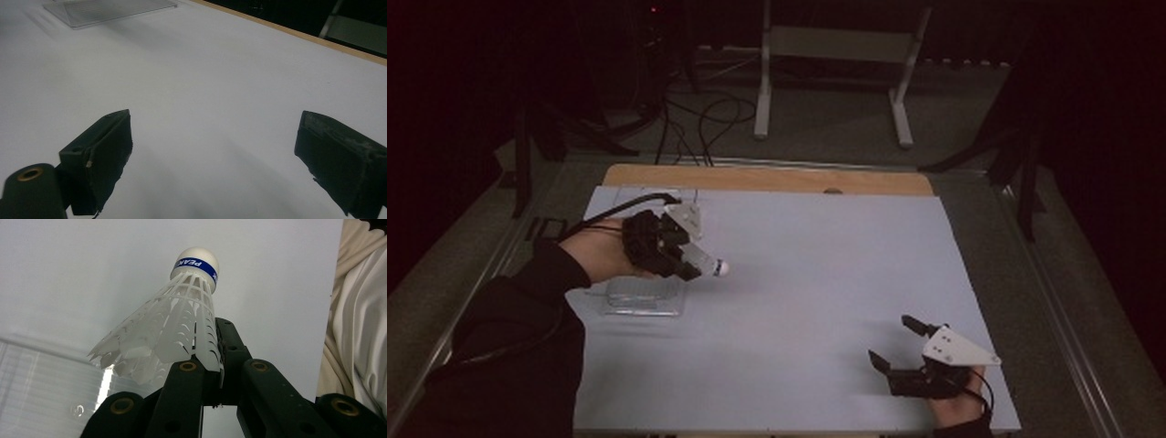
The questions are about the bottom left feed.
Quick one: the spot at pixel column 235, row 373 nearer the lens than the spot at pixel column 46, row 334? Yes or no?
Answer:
yes
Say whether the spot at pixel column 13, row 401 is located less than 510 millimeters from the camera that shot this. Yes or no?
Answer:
yes
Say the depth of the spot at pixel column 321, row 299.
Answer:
about 285 millimeters
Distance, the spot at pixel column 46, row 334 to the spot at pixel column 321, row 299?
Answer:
about 391 millimeters
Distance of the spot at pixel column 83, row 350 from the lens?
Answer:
about 271 millimeters
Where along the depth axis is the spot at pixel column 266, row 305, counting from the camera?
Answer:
about 283 millimeters
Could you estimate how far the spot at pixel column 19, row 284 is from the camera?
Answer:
about 278 millimeters
